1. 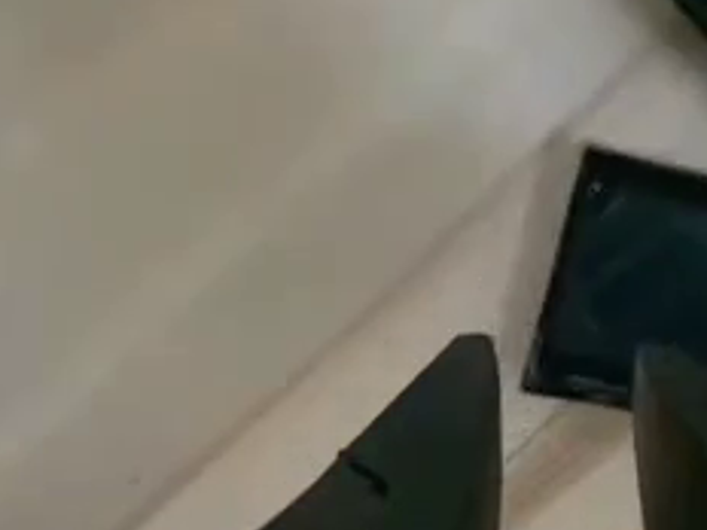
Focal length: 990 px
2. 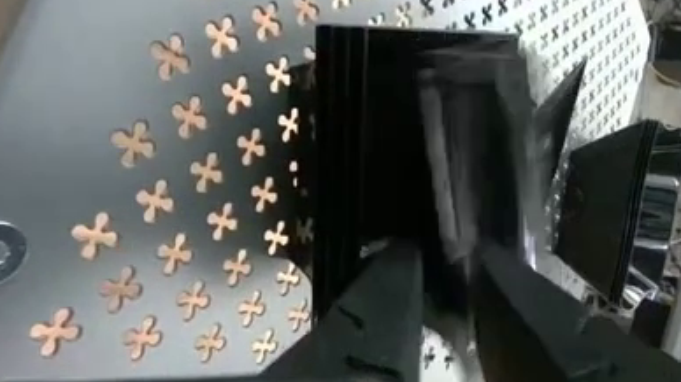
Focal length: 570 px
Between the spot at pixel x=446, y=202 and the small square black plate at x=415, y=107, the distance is 2.1 centimetres.
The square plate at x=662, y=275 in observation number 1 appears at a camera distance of 24.1 centimetres.
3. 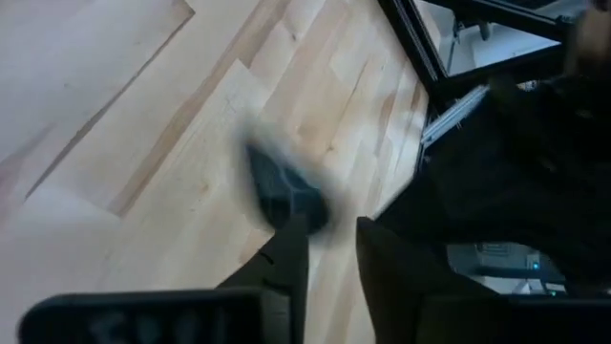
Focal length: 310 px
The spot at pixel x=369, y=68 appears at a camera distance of 42.0 centimetres.
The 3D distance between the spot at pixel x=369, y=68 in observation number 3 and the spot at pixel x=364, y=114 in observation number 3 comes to 7.1 centimetres.
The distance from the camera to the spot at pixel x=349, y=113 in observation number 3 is 37.5 centimetres.
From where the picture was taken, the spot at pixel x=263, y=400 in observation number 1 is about 25.0 centimetres away.
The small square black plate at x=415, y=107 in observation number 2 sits 11.1 centimetres from the camera.
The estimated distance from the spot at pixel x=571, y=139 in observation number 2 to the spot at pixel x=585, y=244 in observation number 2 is 5.0 centimetres.
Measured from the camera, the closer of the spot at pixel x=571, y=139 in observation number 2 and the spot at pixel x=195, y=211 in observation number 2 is the spot at pixel x=195, y=211 in observation number 2.
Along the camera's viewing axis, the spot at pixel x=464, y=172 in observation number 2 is 11.7 centimetres out.
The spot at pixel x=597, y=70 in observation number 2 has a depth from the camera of 27.0 centimetres.
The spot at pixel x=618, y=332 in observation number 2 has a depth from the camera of 6.8 centimetres.
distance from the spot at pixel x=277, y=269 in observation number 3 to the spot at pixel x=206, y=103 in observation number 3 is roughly 19.7 centimetres
